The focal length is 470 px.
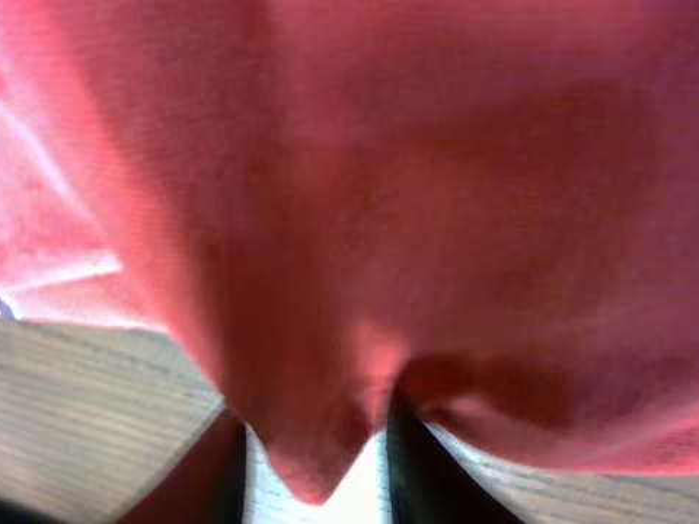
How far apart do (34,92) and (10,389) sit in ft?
0.395

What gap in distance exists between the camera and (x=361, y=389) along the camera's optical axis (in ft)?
0.345

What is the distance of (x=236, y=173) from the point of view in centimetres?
8.7

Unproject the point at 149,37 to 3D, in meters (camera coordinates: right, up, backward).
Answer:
(-0.033, 0.037, -0.075)

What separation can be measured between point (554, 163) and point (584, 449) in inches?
2.42

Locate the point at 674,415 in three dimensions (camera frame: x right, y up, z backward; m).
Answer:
(0.063, -0.030, -0.097)

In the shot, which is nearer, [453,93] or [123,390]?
[453,93]

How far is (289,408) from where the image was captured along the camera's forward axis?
101 millimetres

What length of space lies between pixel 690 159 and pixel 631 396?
1.81 inches

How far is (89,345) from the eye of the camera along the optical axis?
13.6cm

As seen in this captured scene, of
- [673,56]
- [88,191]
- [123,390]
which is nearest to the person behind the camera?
[673,56]

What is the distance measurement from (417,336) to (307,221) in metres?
0.033

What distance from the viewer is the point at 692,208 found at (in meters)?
0.082

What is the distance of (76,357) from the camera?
140 mm

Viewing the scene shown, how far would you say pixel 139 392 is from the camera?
14.1cm

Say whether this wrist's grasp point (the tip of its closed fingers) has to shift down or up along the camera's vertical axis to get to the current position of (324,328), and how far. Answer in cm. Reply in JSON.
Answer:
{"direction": "up", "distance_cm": 2.0}

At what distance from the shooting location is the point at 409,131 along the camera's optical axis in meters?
0.084

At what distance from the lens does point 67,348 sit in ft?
0.455

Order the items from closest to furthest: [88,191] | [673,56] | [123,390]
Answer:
[673,56]
[88,191]
[123,390]

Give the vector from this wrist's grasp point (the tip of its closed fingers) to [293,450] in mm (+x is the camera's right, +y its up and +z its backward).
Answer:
(-5, -7, -8)

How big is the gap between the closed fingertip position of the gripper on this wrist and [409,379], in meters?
0.024

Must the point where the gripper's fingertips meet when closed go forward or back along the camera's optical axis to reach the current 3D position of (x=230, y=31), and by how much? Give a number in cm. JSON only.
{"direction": "back", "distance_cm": 1.9}

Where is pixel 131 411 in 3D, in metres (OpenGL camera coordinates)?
(-0.070, -0.048, -0.146)

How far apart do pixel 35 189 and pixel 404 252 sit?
84 mm

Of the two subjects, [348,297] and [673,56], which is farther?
[348,297]

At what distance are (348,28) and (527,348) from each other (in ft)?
0.228
